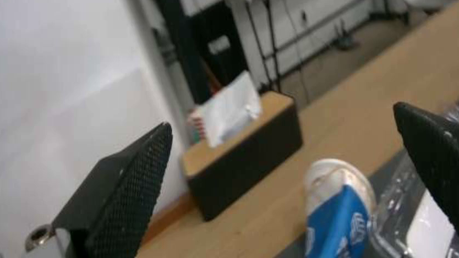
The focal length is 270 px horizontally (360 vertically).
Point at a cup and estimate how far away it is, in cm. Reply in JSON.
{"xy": [335, 227], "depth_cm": 29.3}
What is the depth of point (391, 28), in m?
2.766
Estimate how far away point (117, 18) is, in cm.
45.1
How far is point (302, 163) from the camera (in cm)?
51.0
